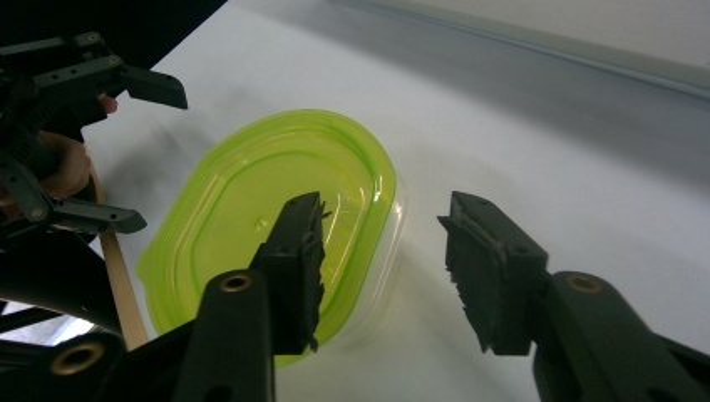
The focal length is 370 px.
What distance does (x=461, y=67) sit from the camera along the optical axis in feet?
0.707

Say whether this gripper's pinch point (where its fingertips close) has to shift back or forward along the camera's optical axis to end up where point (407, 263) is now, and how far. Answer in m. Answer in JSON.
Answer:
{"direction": "forward", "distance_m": 0.059}

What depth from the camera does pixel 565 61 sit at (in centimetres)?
18.7

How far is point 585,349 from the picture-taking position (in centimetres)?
5.6

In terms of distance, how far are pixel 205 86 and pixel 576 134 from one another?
0.298 m

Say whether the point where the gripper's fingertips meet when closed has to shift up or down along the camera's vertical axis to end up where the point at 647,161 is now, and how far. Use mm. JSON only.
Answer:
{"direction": "up", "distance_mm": 23}

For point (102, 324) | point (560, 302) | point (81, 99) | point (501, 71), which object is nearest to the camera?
point (560, 302)

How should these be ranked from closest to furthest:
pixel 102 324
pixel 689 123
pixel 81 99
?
pixel 689 123 → pixel 81 99 → pixel 102 324

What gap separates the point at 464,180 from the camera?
180 millimetres

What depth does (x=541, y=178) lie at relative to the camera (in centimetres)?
16.4

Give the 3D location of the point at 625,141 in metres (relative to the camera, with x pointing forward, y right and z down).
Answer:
(0.156, 0.117, -0.026)

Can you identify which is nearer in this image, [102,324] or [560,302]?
[560,302]

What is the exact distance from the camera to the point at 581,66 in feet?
0.597

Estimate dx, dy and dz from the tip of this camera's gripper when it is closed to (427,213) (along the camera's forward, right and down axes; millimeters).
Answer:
(67, 27, 0)

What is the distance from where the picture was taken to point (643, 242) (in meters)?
0.136

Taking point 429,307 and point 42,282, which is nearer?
point 429,307

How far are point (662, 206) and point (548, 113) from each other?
0.211 feet

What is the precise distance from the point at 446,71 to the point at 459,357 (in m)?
0.160

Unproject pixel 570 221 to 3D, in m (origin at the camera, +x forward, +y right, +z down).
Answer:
(0.150, 0.090, 0.009)

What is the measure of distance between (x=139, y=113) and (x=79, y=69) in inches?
5.29

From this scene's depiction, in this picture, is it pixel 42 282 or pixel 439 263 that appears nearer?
pixel 439 263

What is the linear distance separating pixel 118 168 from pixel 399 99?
0.258m

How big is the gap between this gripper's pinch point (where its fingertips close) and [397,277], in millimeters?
66

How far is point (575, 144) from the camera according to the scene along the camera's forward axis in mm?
165

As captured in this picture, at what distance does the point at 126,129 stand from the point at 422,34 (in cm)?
28.8

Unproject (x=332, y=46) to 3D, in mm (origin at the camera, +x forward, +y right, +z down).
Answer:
(281, -17, -119)

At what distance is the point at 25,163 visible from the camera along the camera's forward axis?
0.206m
